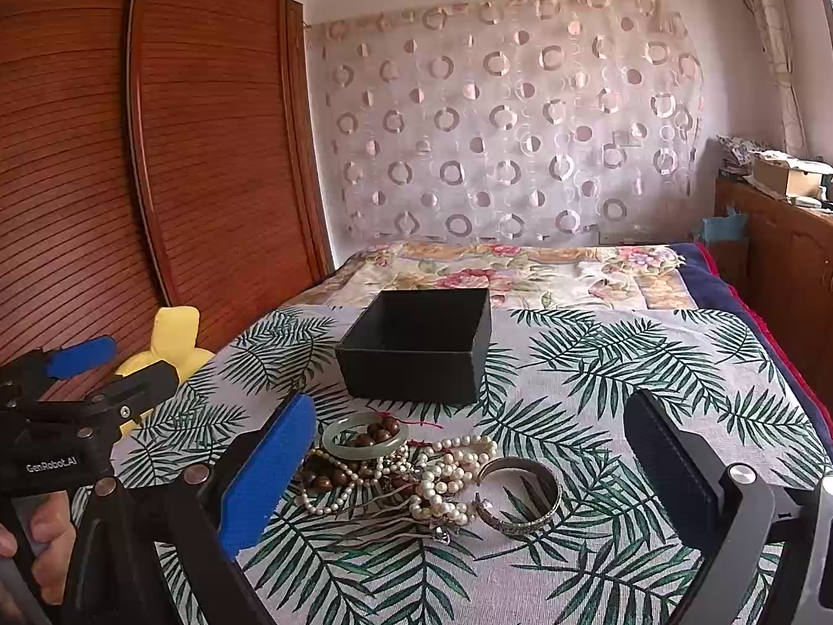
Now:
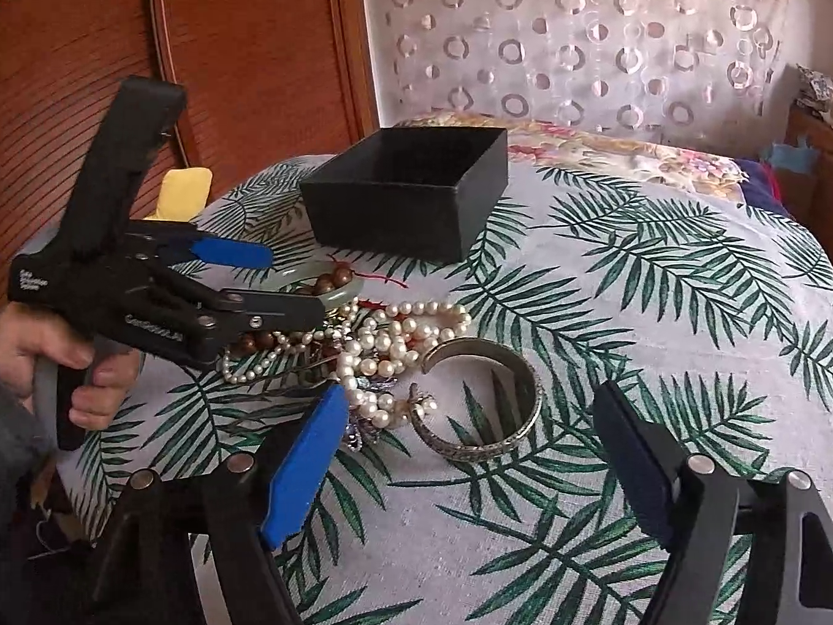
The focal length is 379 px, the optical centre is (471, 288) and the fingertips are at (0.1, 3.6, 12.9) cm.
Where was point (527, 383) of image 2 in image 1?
[547, 479]
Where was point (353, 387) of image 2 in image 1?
[440, 502]
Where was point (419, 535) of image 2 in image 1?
[504, 585]
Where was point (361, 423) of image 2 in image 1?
[447, 525]
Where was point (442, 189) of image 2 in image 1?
[461, 354]
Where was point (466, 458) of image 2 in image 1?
[522, 532]
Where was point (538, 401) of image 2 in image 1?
[559, 489]
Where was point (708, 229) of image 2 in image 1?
[652, 341]
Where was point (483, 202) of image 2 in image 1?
[481, 353]
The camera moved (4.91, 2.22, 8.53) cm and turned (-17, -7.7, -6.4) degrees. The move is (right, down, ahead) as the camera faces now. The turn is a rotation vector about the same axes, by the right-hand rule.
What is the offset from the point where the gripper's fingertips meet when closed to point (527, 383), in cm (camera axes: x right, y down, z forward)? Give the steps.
Same point in image 1: (547, 479)
Lens distortion: too large to triangulate
Estimated depth ≈ 17.1 cm
Right of the camera = (x - centre x) · depth / focal length = (527 - 471) · 17.1 / 379 = 2.5 cm
Down from the camera = (y - centre y) · depth / focal length = (383 - 288) · 17.1 / 379 = 4.3 cm
From the fingertips = (right, down, depth) - fingertips = (2.5, 4.3, 17.1) - (0.1, 3.6, 12.9) = (2.4, 0.7, 4.2) cm
Between the fingers? no
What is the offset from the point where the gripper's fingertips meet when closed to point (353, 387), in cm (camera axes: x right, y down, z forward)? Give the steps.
Same point in image 1: (440, 502)
Lens distortion: noticeable, but triangulation still works here
Without the rotation = (440, 502) rotated by (17, 7.7, 6.4) degrees = (477, 370)
Disparity in x = 477 - 353 = 124 px
Pixels from centre = 477 - 471 = 6 px
Depth = (focal length · move right - pixels from centre · move ahead) / disparity = (379 · 4.91 - 6 · 8.53) / 124 = (1860.89 - 51.18) / 124 = 1809.71 / 124 = 14.6 cm
Right of the camera ≈ -4.8 cm
Down from the camera ≈ 4.0 cm
From the fingertips = (right, down, depth) - fingertips = (-4.8, 4.0, 14.6) - (0.1, 3.6, 12.9) = (-4.9, 0.4, 1.7) cm
Between the fingers? no
